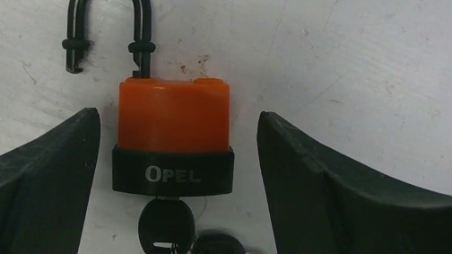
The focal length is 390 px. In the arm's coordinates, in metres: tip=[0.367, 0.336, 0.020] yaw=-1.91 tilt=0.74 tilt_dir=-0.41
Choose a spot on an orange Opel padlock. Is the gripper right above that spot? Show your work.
Orange Opel padlock: pixel (174, 134)
Spot straight below the gripper: (177, 118)
Offset right in the picture ≈ -0.002 m
Offset up in the picture ≈ -0.004 m
Picture right, in the arm's axes = (cos(yaw), sin(yaw)) = (cos(-1.91), sin(-1.91)) = (-0.333, -0.943)
Picture up, in the arm's axes = (-sin(yaw), cos(yaw)) = (0.943, -0.333)
Move = offset right * picture right + offset up * picture up = -0.002 * (-0.333, -0.943) + (-0.004) * (0.943, -0.333) = (-0.003, 0.003) m
New position = tip + move = (0.367, 0.336) + (-0.003, 0.003) = (0.364, 0.339) m
Distance to move = sqrt((-0.003)^2 + 0.003^2) = 0.004 m
Lined up (within 0.02 m)? 0.004 < 0.02, so yes
